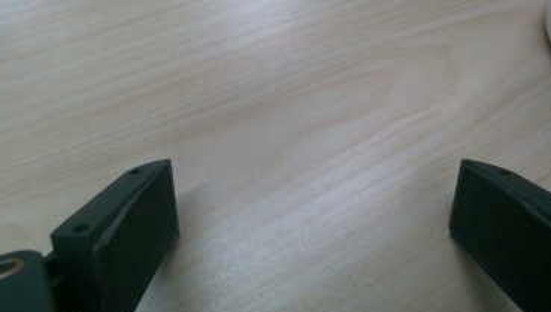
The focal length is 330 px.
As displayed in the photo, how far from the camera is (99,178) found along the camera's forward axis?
0.117m

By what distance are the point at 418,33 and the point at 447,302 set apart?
4.49 inches

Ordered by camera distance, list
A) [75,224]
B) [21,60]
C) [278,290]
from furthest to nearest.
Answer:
[21,60] > [278,290] > [75,224]

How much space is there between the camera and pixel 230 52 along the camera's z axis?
14.3 cm

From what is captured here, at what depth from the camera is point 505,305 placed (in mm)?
95

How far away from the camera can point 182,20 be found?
153 mm

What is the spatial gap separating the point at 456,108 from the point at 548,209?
2.90 inches

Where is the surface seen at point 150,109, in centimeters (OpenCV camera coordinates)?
(-5.0, -1.9, 13.0)

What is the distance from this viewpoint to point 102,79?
0.138 m

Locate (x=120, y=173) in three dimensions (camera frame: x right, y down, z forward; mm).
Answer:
(-56, 6, 118)

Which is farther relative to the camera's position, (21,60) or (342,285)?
(21,60)

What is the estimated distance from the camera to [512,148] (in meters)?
0.120

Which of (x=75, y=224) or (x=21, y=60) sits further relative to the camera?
(x=21, y=60)

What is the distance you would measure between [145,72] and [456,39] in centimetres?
13.9

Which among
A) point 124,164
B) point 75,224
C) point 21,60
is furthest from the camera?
point 21,60

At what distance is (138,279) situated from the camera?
0.072 m

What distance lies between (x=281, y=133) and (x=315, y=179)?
23mm

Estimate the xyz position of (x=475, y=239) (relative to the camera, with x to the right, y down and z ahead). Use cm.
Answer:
(5.1, 2.1, 8.2)

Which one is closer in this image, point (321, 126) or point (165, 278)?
point (165, 278)

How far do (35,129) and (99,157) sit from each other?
31 millimetres

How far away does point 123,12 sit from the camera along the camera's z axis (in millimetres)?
156

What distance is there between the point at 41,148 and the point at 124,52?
0.053 meters

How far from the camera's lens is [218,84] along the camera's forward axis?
135 mm
